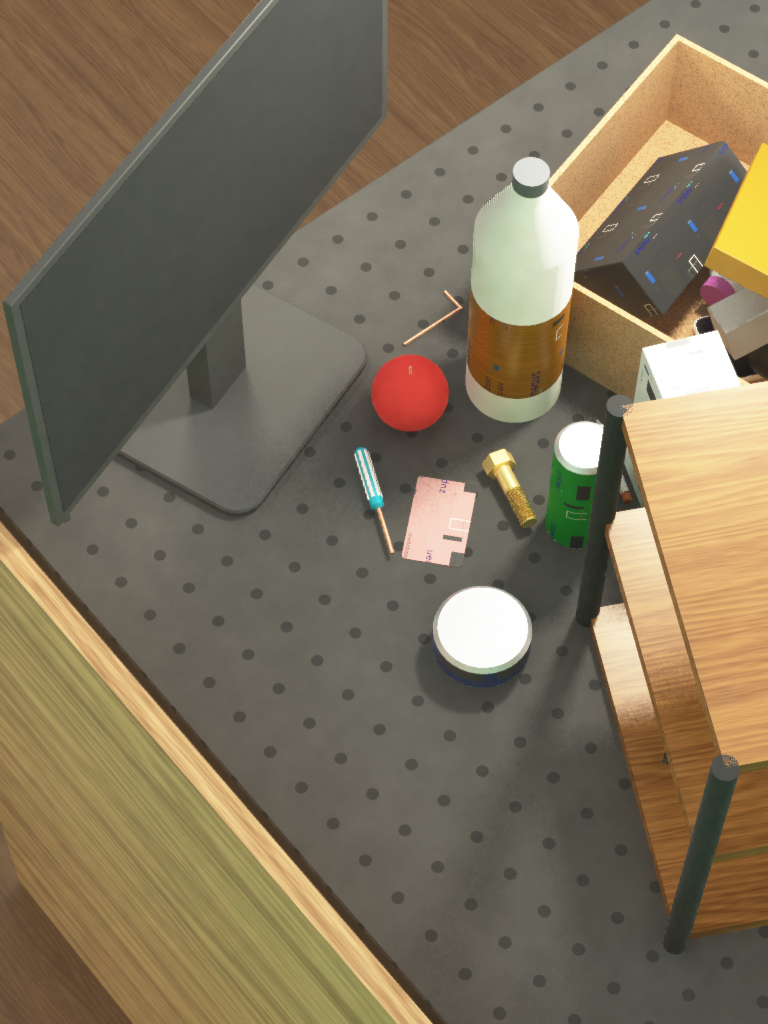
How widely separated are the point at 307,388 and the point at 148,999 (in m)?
0.830

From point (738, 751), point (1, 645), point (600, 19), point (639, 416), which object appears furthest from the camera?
point (600, 19)

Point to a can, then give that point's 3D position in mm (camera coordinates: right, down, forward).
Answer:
(573, 483), at (160, -24, 2119)

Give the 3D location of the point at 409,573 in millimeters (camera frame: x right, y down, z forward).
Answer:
(22, 54, 2203)

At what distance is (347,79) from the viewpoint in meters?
2.155

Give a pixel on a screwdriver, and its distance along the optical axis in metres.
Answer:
(372, 488), 2.232 metres

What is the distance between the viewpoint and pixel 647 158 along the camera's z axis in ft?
7.985

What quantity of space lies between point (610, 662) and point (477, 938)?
0.889 feet

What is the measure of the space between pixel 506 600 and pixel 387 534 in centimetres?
13.3

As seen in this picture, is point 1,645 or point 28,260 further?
point 28,260

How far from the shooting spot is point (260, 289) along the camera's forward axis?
92.33 inches

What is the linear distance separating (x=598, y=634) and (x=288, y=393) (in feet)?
1.211

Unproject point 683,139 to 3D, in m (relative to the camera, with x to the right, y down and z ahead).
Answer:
(0.292, -0.364, 2.446)

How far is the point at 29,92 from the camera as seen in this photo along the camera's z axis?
3.689m

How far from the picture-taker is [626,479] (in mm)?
2253

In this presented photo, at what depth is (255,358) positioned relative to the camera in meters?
2.306

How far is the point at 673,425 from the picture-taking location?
1.881 meters

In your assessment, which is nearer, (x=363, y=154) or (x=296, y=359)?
(x=296, y=359)

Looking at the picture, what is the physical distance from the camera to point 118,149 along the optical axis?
3.636m
